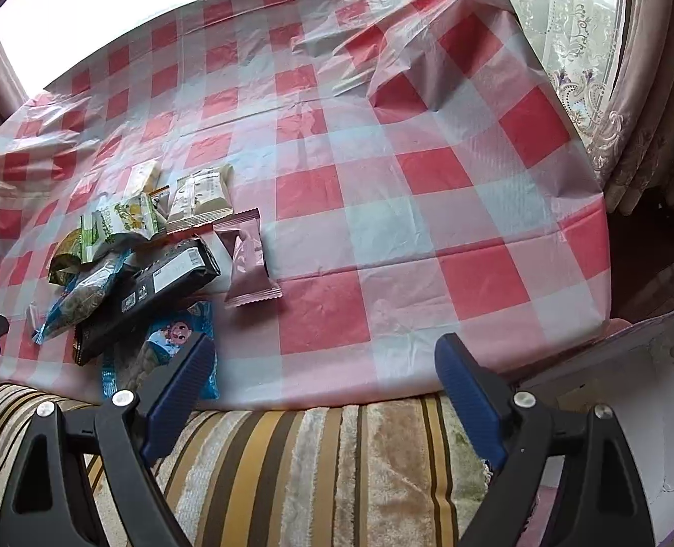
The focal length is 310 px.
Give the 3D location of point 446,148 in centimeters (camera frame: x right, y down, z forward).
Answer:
(10.5, -11.7, 26.4)

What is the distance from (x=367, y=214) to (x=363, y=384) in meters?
0.127

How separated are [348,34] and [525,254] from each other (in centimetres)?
36.7

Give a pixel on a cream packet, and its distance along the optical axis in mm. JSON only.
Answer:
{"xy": [201, 194], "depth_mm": 256}

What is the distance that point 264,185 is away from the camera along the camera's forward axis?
0.269 m

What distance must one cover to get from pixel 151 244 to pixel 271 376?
17.0 cm

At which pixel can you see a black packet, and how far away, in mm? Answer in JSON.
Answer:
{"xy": [153, 290], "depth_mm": 176}

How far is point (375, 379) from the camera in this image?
170 millimetres

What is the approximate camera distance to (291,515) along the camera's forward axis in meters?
0.095

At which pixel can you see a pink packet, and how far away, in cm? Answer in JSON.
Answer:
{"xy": [247, 260], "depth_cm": 19.9}

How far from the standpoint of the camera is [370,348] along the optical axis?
18.1 cm

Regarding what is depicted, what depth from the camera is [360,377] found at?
0.172 meters

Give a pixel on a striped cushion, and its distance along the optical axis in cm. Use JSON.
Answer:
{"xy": [310, 480], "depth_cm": 11.0}

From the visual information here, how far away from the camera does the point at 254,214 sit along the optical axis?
0.777ft

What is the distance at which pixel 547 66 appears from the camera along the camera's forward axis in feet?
1.970

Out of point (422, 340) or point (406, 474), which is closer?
point (406, 474)

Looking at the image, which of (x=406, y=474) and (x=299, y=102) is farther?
(x=299, y=102)

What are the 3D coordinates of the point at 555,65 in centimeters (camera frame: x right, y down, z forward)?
(66.8, -60.2, 59.0)

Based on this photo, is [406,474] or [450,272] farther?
[450,272]

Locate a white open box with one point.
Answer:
[631,400]

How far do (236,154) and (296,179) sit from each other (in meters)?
0.091

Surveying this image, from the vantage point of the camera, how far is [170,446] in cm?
6.7
